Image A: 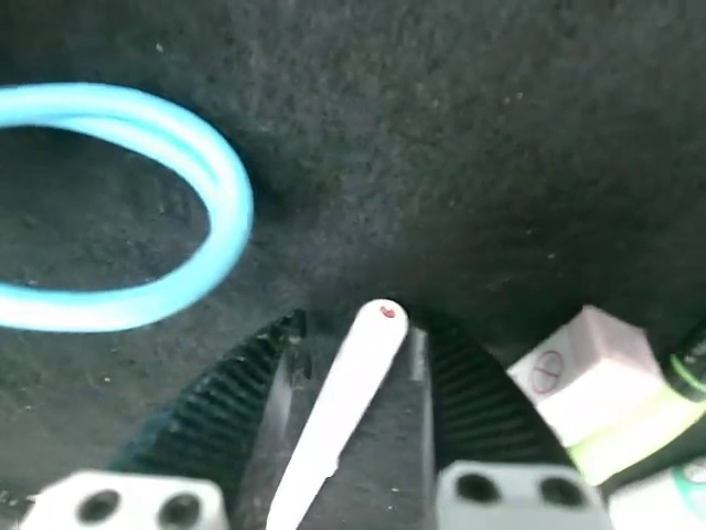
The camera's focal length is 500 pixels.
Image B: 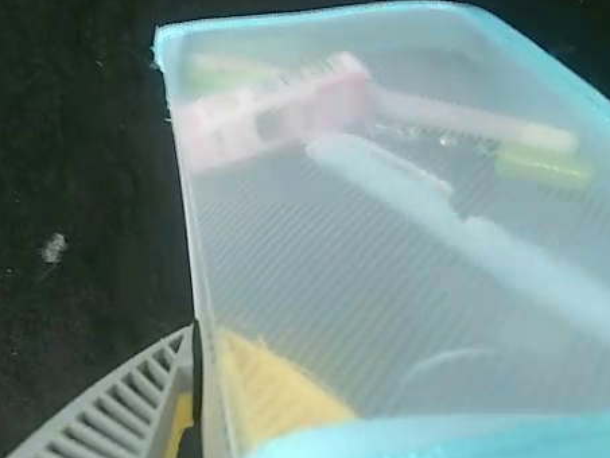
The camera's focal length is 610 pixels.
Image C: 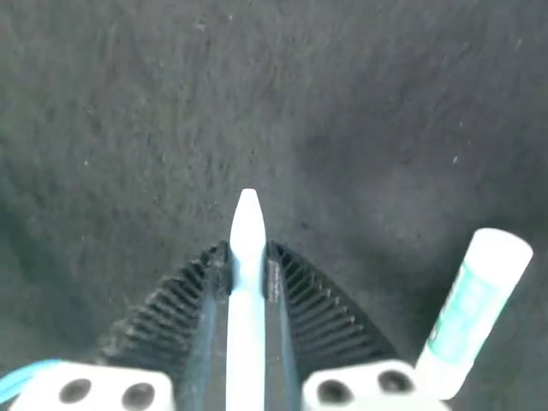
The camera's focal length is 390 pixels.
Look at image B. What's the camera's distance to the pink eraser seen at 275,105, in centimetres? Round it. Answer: 21
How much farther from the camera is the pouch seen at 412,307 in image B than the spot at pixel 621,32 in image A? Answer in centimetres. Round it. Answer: 12
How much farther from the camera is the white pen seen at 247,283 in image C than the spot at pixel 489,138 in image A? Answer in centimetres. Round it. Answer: 4
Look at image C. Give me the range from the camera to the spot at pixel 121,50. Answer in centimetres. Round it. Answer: 13
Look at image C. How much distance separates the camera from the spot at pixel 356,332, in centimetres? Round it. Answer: 9
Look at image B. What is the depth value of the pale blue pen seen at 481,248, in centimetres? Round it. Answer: 21
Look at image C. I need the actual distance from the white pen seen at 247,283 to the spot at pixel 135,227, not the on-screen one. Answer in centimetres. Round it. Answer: 6
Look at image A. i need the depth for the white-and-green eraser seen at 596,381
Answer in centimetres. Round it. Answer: 10
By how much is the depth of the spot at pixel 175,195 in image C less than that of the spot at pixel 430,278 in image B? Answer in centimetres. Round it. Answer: 4
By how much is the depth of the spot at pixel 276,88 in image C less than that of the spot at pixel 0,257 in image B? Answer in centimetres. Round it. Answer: 10
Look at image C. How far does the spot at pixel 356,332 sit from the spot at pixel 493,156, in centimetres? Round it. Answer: 9
